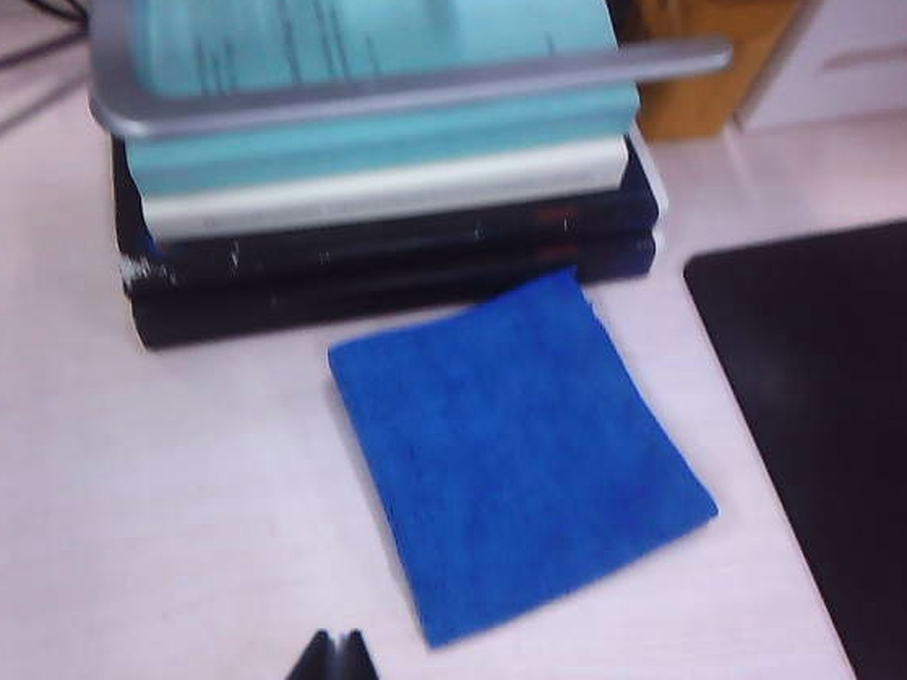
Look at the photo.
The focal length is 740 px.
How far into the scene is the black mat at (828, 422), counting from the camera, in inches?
16
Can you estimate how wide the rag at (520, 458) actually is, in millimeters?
151
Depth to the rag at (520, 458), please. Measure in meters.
0.38
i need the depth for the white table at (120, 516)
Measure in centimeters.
37
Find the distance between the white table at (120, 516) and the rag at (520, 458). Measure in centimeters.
20
